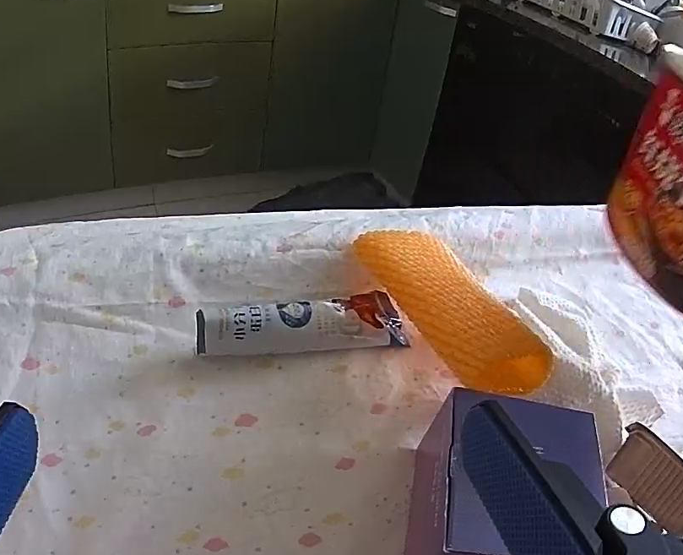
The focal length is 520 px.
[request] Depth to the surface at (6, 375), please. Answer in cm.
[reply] 22.3 centimeters
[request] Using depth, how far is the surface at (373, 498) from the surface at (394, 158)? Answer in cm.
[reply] 152.1 centimeters
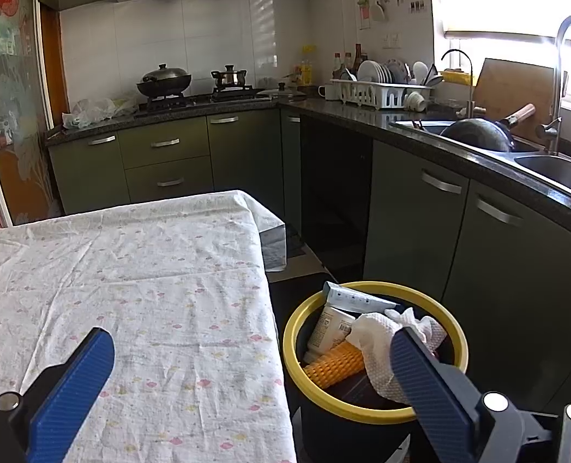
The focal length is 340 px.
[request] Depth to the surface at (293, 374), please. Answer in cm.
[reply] 33.6 centimeters
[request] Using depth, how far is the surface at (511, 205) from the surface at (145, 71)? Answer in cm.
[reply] 207.8 centimeters
